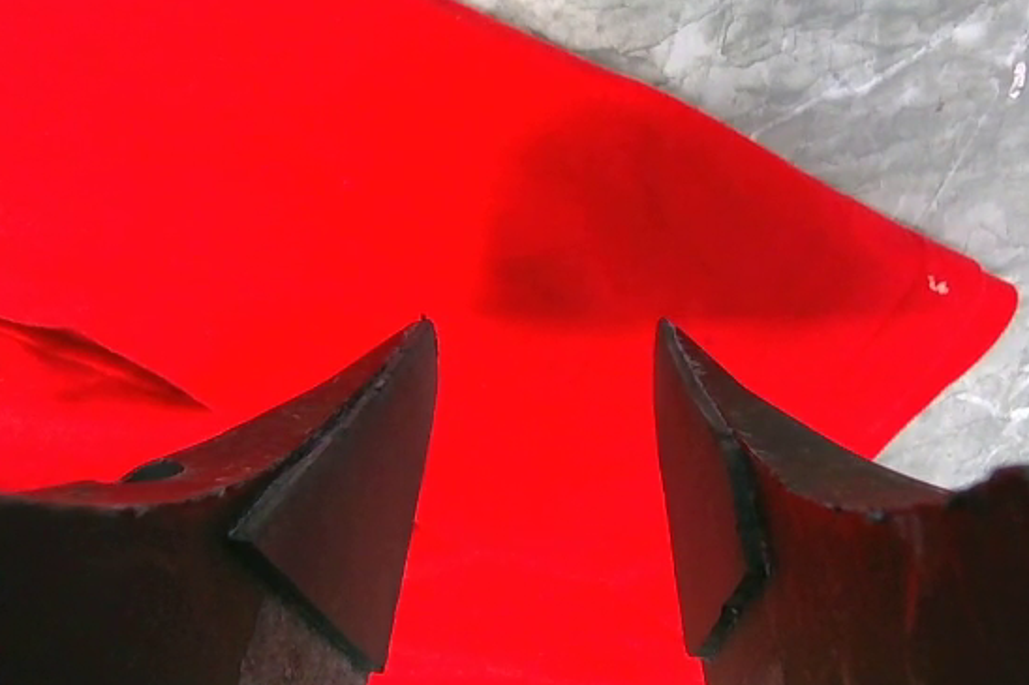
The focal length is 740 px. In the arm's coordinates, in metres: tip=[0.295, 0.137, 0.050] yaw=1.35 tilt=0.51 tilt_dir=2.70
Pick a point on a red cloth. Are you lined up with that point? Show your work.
Red cloth: pixel (243, 151)
Where the gripper would land: (531, 273)
Offset right in the image ≈ -0.064 m
Offset up in the image ≈ 0.033 m
Image right, in the arm's axes = (cos(yaw), sin(yaw)) = (cos(1.35), sin(1.35)) = (0.219, 0.976)
Image up, in the arm's axes = (-sin(yaw), cos(yaw)) = (-0.976, 0.219)
Move = offset right × image right + offset up × image up = -0.064 × (0.219, 0.976) + 0.033 × (-0.976, 0.219) = (-0.046, -0.055) m
Goal = tip + move = (0.295, 0.137) + (-0.046, -0.055) = (0.249, 0.082) m
Length of the move = √((-0.046)² + (-0.055)²) = 0.072 m
Lined up (within 0.02 m)? 0.072 ≥ 0.02, so no
